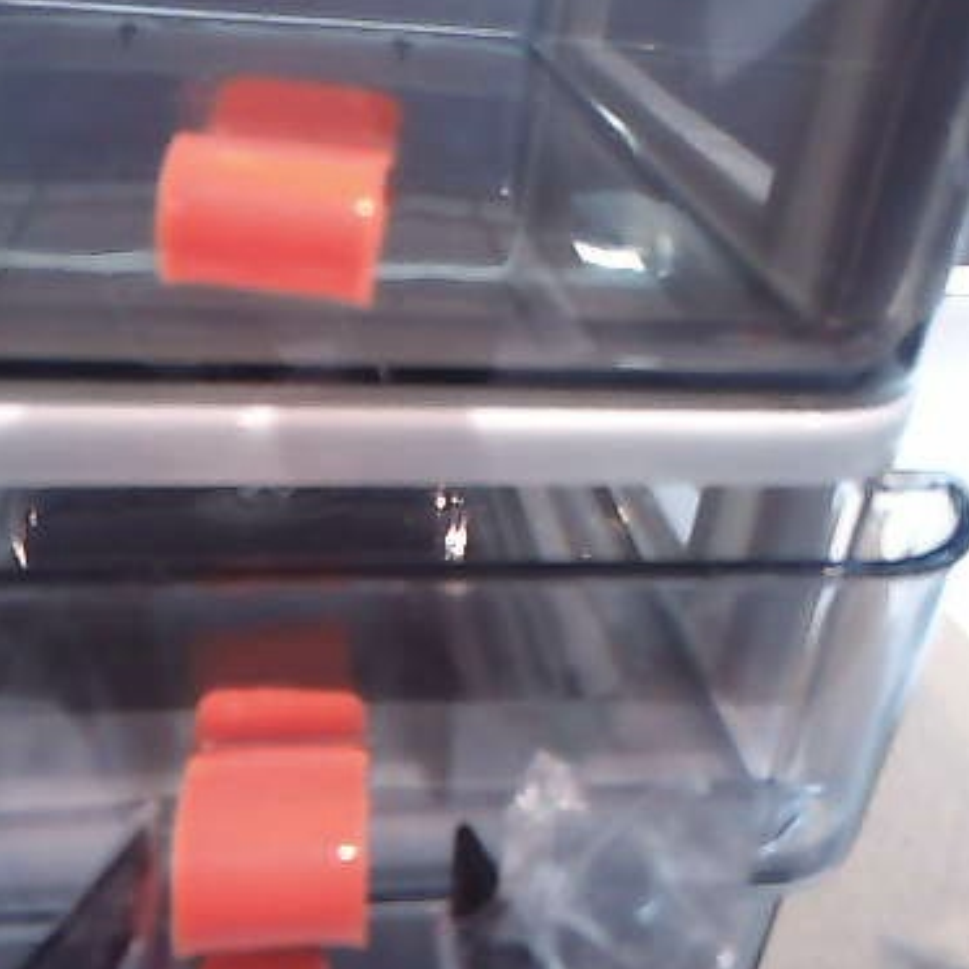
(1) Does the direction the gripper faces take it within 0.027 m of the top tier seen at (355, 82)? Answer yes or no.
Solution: No.
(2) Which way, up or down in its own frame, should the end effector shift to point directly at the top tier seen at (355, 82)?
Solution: Up.
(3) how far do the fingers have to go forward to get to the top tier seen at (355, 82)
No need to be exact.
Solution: Approx. 3 cm.
